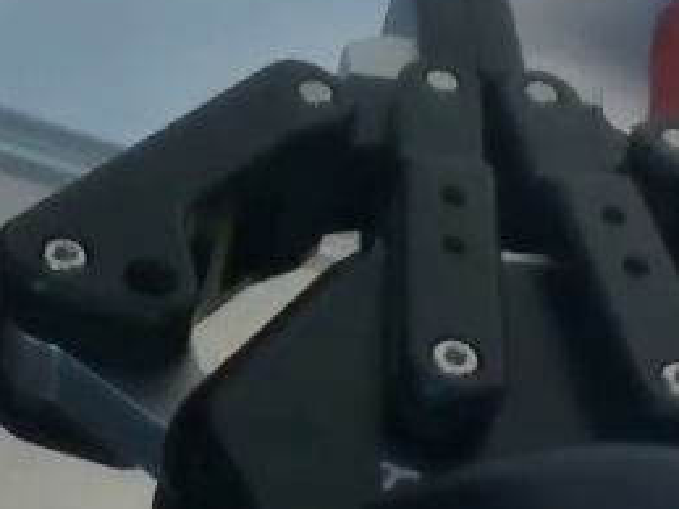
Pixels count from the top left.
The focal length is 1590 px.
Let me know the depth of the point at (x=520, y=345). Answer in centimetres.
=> The point at (x=520, y=345) sits about 15.2 cm away.
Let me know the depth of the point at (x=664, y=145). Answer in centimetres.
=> The point at (x=664, y=145) sits about 19.3 cm away.
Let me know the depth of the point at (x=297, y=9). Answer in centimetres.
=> The point at (x=297, y=9) sits about 29.8 cm away.
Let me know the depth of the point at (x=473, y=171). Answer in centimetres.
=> The point at (x=473, y=171) sits about 17.1 cm away.
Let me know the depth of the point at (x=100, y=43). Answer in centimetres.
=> The point at (x=100, y=43) sits about 31.0 cm away.
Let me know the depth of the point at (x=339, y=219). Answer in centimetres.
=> The point at (x=339, y=219) sits about 19.9 cm away.
